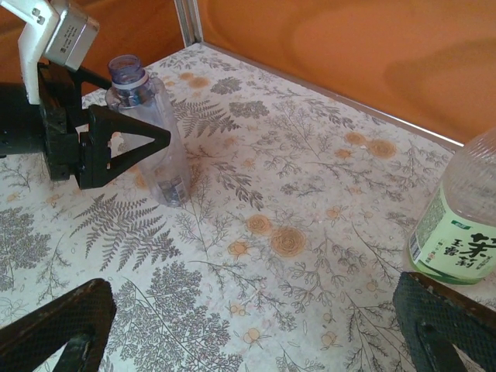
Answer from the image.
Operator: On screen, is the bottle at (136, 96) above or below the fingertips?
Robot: above
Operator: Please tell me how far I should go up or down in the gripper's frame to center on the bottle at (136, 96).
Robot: 2.4 cm up
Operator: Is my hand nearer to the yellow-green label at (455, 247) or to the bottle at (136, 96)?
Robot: yellow-green label
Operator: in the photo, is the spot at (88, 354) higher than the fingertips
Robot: no
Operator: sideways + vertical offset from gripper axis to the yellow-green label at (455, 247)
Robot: 15.4 cm to the right, 7.0 cm down
